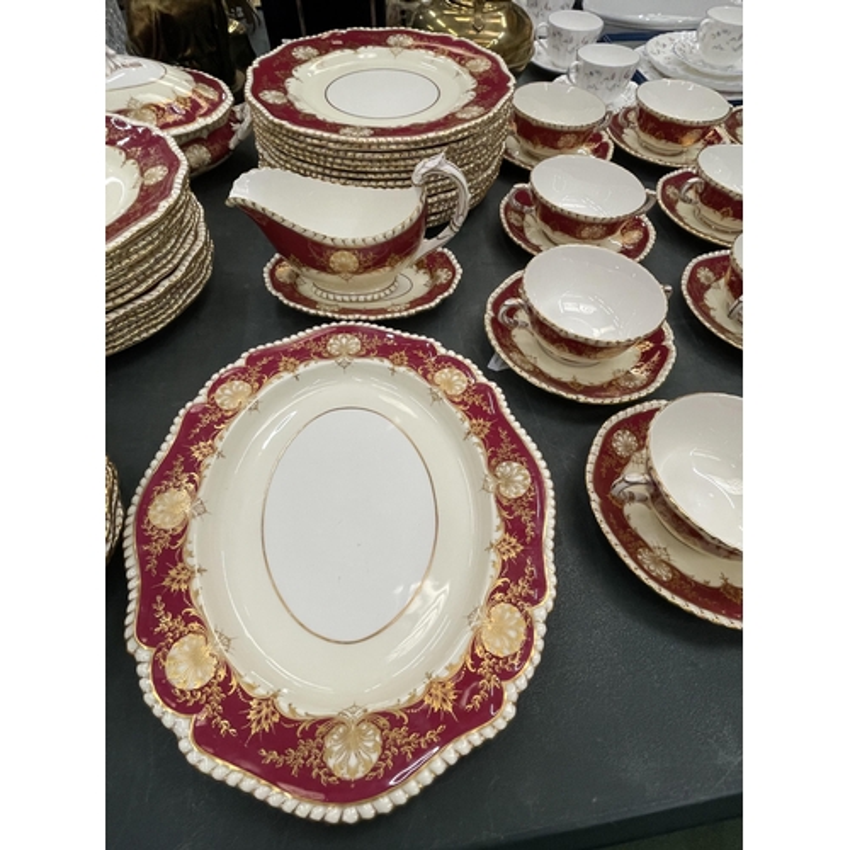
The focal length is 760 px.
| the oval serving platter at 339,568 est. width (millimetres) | 315 |
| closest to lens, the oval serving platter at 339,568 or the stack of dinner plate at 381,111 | oval serving platter |
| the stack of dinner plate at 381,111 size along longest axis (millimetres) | 244 |
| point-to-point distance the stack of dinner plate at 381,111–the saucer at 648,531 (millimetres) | 458 |
